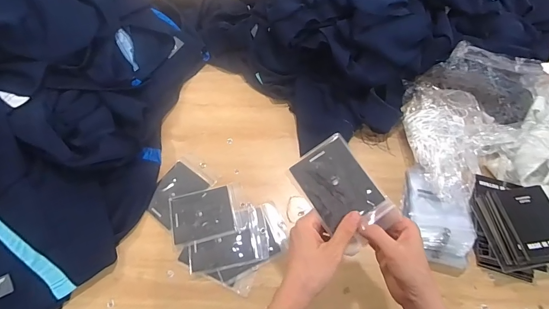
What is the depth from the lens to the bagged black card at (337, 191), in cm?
42.0
